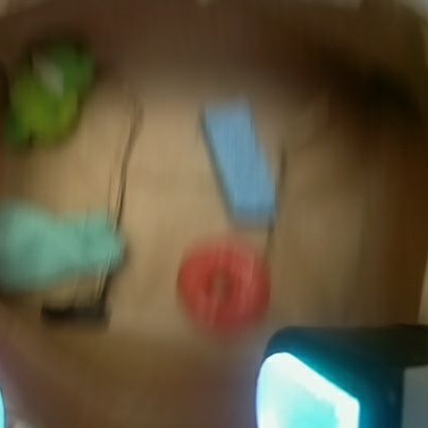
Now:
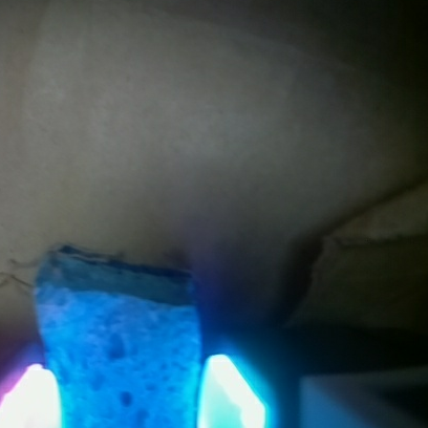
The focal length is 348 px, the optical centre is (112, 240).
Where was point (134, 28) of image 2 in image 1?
[163, 116]
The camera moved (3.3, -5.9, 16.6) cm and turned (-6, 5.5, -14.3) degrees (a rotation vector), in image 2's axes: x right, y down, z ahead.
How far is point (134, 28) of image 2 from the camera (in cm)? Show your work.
Match in image 1: (163, 116)
Lens distortion: too large to triangulate
Depth: about 7.1 cm
